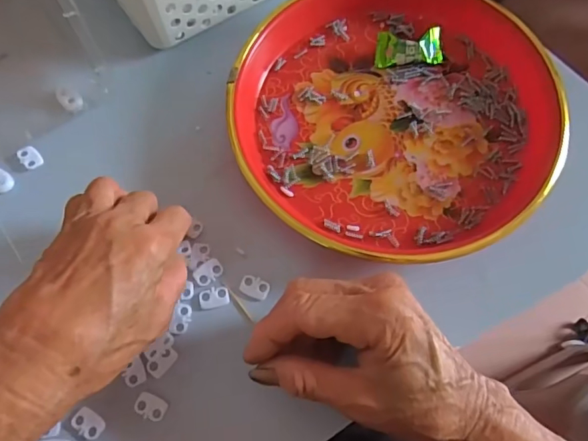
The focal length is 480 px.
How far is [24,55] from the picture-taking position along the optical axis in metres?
0.372

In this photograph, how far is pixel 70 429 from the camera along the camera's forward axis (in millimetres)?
275

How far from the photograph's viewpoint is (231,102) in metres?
0.321

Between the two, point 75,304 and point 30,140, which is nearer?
point 75,304

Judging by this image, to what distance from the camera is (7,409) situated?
7.47 inches

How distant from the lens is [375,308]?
225mm

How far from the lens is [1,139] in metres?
0.343

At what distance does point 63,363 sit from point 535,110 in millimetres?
321

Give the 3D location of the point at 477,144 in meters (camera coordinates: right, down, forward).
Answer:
(0.128, -0.053, 0.330)

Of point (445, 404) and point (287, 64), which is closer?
point (445, 404)

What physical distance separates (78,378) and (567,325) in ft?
3.420

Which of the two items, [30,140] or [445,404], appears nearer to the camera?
[445,404]

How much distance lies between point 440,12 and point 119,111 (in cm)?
25.2

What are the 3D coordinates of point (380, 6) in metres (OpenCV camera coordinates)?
(0.068, -0.167, 0.371)

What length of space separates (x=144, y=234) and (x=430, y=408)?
160 millimetres

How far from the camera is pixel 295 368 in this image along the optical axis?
0.787 feet

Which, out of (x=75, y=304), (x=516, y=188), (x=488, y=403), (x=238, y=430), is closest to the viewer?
(x=75, y=304)

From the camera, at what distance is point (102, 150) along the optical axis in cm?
34.0

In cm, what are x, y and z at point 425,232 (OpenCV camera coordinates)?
(8.5, 0.8, 30.7)

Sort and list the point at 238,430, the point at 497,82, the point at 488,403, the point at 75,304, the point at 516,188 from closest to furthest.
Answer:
the point at 75,304 → the point at 488,403 → the point at 238,430 → the point at 516,188 → the point at 497,82

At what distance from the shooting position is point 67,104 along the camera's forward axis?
0.351m

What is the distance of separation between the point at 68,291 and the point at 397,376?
0.155 m

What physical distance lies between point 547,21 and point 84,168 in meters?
1.671
